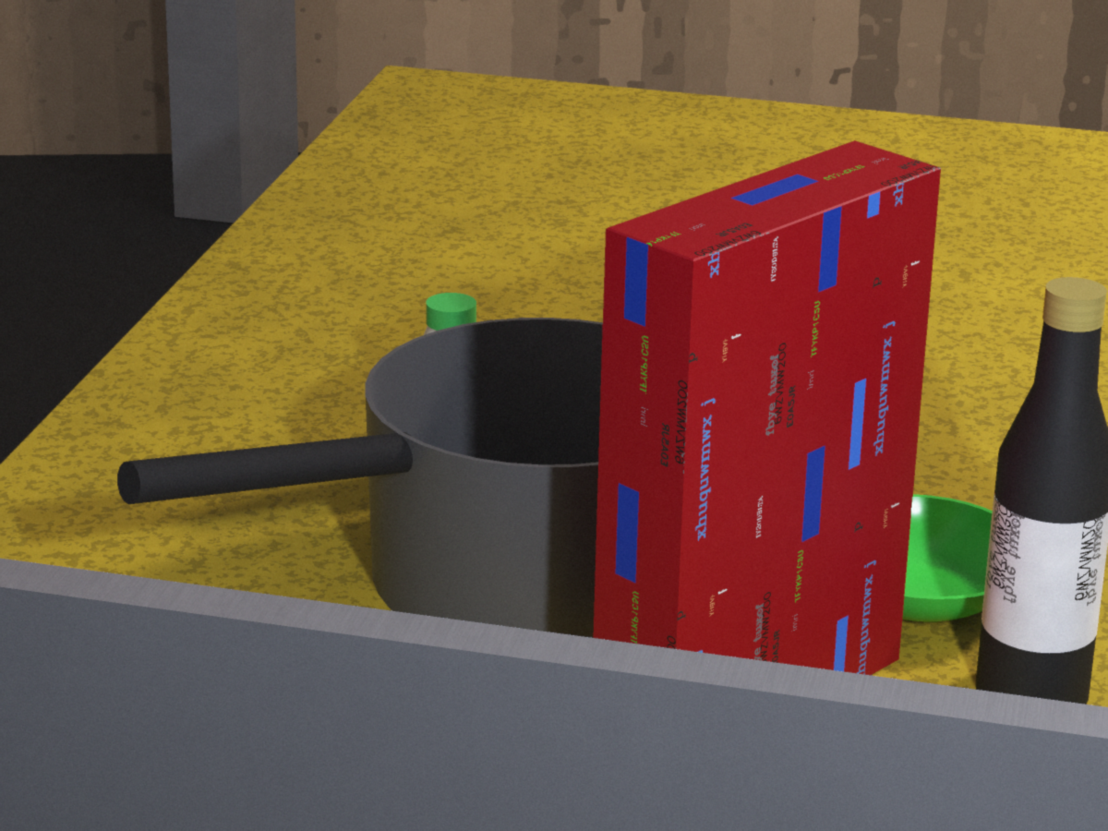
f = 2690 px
[INFO] est. distance the bottle at (1051, 513) to the box at (766, 413): 17 cm.
[INFO] Distance (the point at (876, 664), the pot at (449, 501)): 25 cm.
[INFO] depth to the box at (766, 413): 130 cm.
[INFO] the bottle at (1051, 513) depth: 136 cm.
